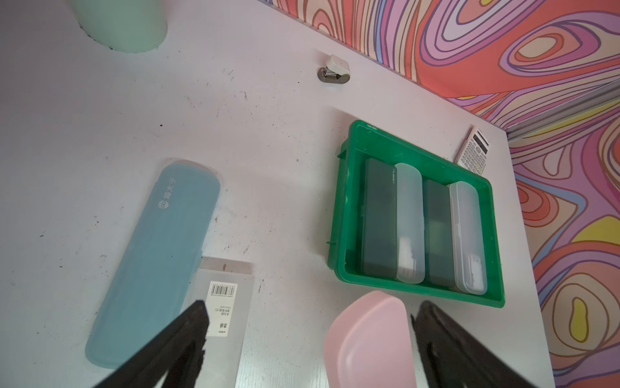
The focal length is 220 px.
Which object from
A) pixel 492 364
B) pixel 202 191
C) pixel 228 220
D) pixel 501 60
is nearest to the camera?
pixel 492 364

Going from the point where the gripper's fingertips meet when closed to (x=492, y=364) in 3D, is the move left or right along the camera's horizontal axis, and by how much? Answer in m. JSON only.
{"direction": "right", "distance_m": 0.050}

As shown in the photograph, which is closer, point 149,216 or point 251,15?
point 149,216

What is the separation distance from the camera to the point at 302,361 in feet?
1.003

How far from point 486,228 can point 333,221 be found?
34.7 cm

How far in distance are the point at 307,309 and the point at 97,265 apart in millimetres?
266

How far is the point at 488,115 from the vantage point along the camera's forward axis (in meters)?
0.697

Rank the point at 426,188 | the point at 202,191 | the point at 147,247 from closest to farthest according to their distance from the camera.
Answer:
the point at 147,247
the point at 202,191
the point at 426,188

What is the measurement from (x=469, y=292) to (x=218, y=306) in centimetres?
44.3

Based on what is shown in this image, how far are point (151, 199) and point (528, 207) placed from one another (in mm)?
962

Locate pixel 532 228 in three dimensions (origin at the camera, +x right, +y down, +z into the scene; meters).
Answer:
(0.668, 0.106, 0.652)

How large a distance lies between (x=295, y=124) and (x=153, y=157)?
223mm

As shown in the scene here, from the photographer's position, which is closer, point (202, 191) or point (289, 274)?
point (202, 191)

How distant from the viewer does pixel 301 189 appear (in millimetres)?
369

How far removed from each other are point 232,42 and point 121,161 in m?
0.258

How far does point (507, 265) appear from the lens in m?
0.545

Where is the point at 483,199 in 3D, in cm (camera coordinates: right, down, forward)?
(38.6, 1.9, 48.5)

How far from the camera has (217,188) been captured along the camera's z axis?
0.302 metres

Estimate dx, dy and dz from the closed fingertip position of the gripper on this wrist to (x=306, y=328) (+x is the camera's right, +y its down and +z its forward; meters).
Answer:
(-0.007, 0.139, 0.223)

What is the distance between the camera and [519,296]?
21.00 inches

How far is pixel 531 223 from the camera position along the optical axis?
0.656 meters

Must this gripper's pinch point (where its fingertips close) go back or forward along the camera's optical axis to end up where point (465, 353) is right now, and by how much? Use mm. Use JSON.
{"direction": "back", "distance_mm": 31}

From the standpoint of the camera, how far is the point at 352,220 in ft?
1.286

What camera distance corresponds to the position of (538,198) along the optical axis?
65.3cm

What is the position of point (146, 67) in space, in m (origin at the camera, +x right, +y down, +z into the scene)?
(-0.241, -0.168, 0.317)

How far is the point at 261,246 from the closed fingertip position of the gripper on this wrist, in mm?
240
